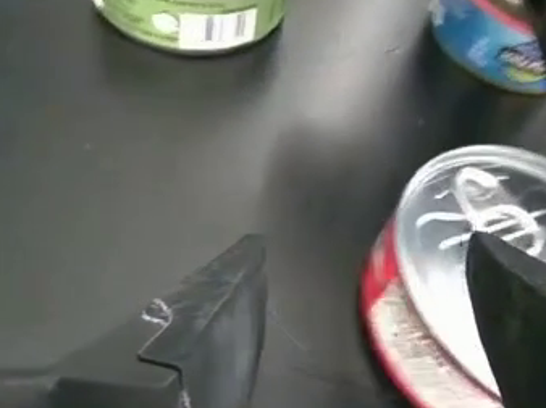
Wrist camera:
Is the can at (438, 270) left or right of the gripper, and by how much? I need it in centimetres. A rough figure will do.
2 cm to the right.
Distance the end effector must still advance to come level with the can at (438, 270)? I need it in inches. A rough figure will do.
About 1 in.
